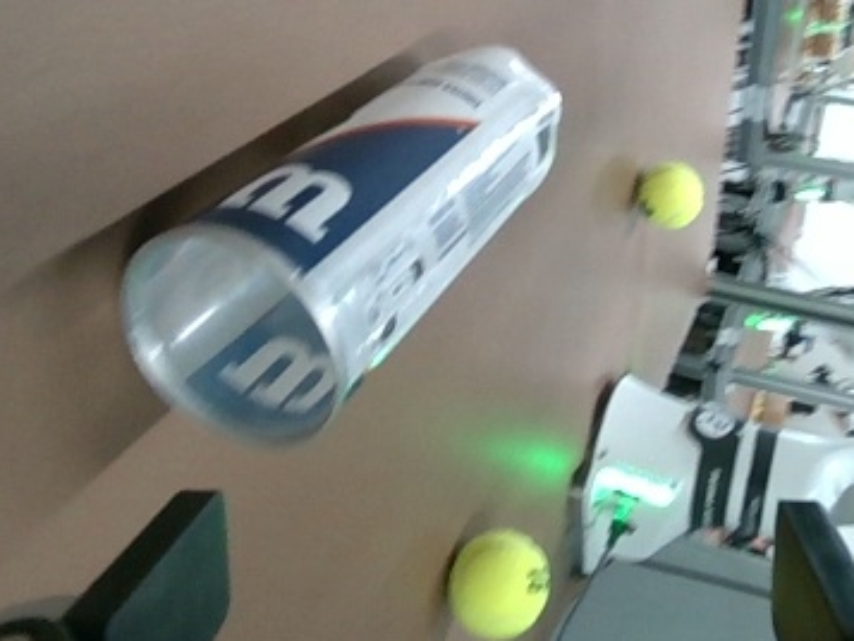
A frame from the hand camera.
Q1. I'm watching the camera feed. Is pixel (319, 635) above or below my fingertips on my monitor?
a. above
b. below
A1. b.

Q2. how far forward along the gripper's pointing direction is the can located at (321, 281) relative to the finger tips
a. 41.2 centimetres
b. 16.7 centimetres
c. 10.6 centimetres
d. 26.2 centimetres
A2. c.

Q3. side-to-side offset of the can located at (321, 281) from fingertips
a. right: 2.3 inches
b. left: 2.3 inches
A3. b.

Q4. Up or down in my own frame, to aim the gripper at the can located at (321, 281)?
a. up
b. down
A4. a.

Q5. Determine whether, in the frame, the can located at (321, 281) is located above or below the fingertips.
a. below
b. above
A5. b.

